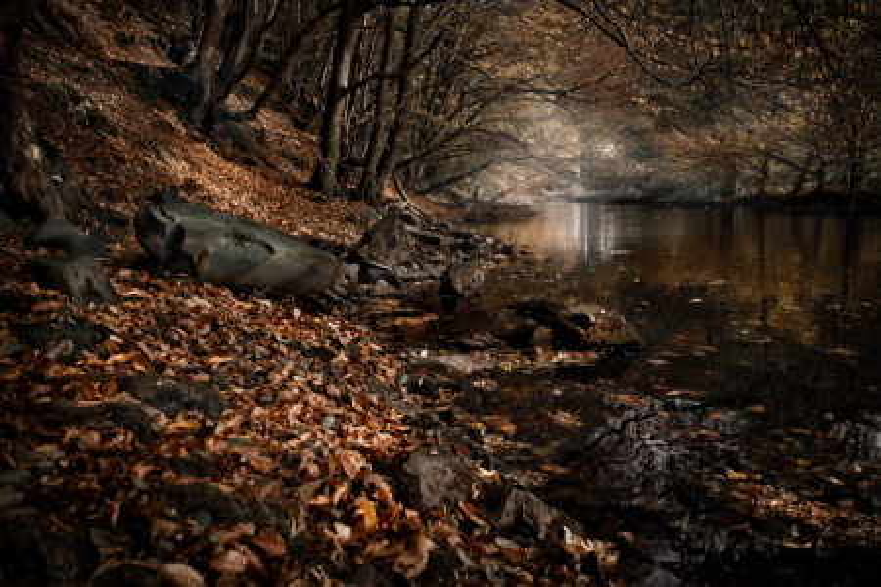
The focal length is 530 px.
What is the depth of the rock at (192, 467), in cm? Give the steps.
Edges: (166, 462), (212, 467)
Real size ~ 24.6 cm
Size in pixels = sqrt((212 - 166)**2 + (467 - 462)**2) = 46 px
Distance = focal length * real size / size in pixels = 530 * 24.6 / 46 = 283.4 cm
